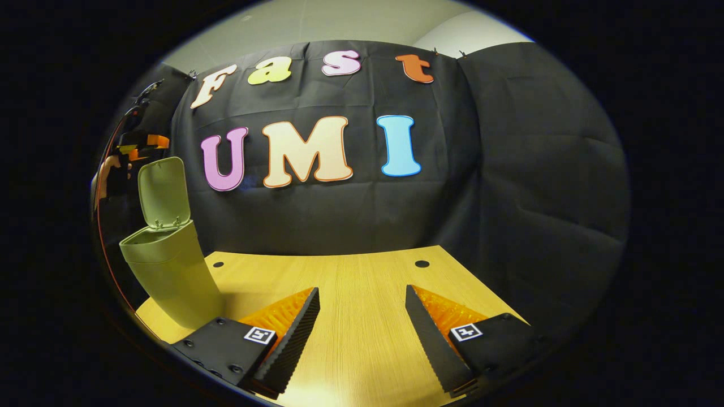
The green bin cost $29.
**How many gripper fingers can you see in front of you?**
Two fingers

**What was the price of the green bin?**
The green bin cost $29.

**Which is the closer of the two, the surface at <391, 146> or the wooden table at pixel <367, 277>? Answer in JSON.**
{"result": "wooden table at pixel <367, 277>"}

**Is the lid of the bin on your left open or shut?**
Open

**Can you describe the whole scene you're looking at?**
Through a round fisheye view, I see a light wooden table with a black cloth backdrop behind it. Colourful letters on the cloth spell "Fast UMI", and a green bin stands on the left. My gripper's two black and orange fingers reach in from the bottom.

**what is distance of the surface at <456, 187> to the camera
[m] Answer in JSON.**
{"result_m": 0.760}

